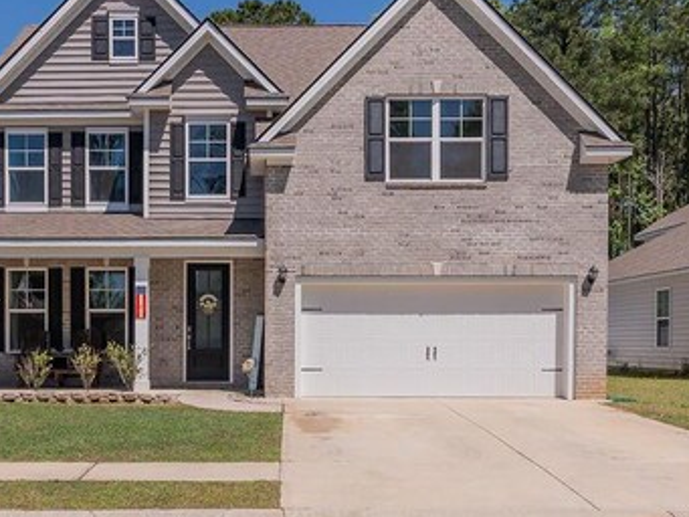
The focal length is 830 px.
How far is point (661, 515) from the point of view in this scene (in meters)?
8.15

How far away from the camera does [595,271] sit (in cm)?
1702

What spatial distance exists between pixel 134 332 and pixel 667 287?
17401 mm

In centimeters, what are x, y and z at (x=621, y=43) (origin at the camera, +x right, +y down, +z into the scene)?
(1330, -1050, 4199)

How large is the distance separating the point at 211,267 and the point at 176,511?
10780 millimetres

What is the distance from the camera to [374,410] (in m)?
15.2

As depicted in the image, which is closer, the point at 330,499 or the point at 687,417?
the point at 330,499

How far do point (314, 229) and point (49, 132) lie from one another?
6.73m

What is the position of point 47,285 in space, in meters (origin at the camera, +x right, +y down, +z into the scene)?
(-6.61, 0.62, 17.99)

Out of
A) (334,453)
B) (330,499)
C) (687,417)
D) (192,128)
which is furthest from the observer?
(192,128)

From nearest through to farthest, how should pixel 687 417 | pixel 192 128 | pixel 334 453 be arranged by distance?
pixel 334 453 → pixel 687 417 → pixel 192 128

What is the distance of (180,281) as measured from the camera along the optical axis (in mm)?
18032

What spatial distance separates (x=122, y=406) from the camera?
584 inches

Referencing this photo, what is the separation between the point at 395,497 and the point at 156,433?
4.39m

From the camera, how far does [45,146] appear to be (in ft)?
60.1

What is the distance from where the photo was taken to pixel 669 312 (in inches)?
1073

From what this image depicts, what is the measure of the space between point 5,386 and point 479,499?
12.8m

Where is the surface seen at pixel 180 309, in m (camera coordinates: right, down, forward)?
(-3.60, 1.13, 18.10)

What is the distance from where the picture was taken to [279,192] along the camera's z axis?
1653cm

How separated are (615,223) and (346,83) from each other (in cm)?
3016

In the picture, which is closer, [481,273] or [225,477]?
[225,477]

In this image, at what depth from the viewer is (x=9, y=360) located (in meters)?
17.9

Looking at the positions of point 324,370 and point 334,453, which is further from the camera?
point 324,370
